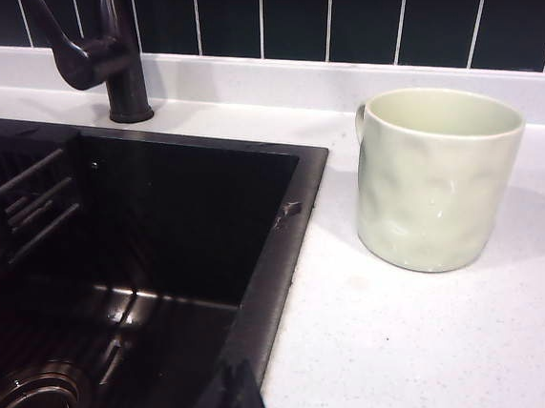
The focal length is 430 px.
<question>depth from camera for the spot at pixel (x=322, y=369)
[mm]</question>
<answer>214 millimetres.</answer>
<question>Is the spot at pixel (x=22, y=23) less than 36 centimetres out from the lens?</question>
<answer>No.</answer>
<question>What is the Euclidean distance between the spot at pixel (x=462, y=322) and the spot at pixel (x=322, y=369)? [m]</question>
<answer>0.085 metres.</answer>
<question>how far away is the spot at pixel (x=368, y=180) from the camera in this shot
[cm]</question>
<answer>26.8 centimetres.</answer>
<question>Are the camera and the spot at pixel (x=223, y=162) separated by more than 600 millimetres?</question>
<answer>No.</answer>
